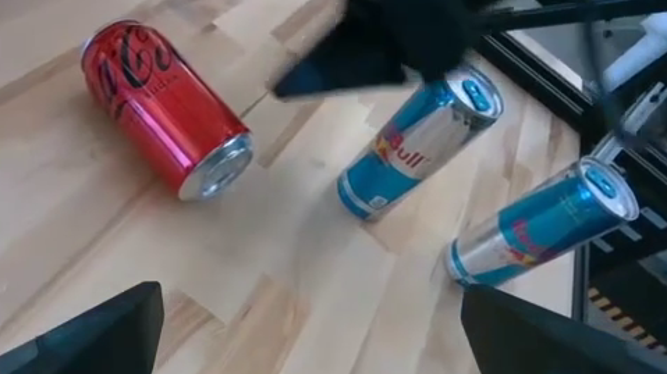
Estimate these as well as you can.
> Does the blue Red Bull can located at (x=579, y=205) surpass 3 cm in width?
yes
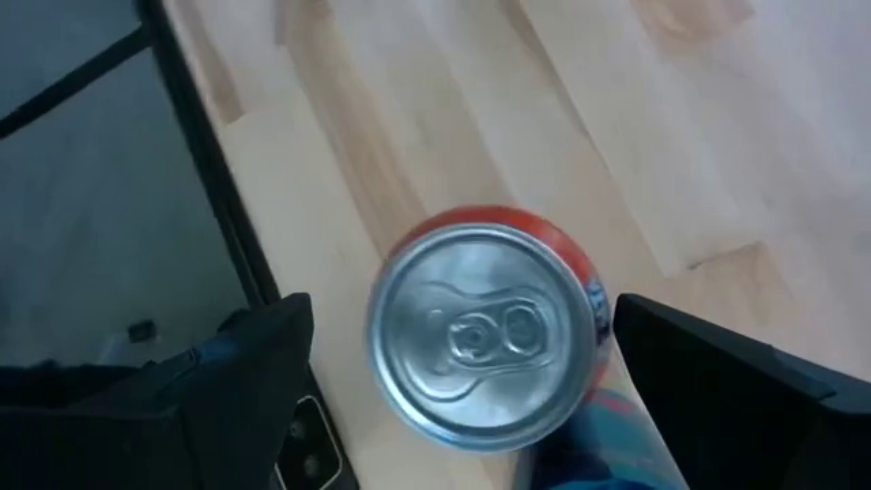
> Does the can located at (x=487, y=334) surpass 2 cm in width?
yes
